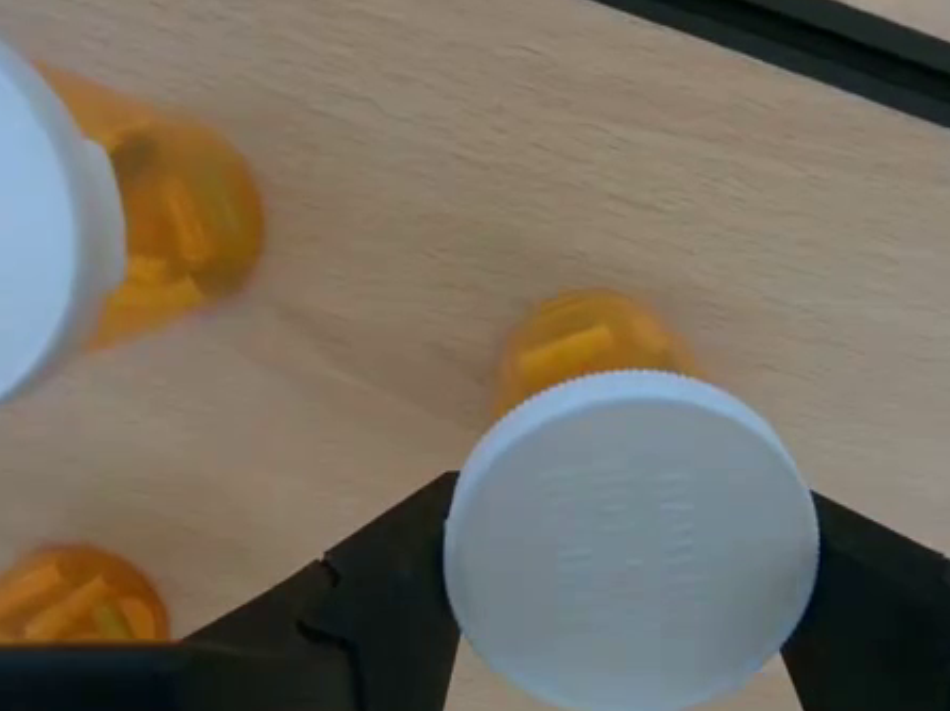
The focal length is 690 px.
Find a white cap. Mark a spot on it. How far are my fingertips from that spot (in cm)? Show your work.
Where the fingertips would meet: at (621, 497), depth ≈ 10.9 cm
White cap: at (631, 531), depth ≈ 7.9 cm
Forward = object depth - fingertip depth = 7.9 - 10.9 = -3.0 cm
Right of the fingertips ≈ -0.2 cm
Down from the fingertips ≈ -0.1 cm
Straight-line distance = √(forward² + right² + down²) = √((-3.0)² + (-0.2)² + (-0.1)²) = 3.0 cm
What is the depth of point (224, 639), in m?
0.057
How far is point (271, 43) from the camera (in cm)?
13.1
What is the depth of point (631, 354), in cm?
13.3
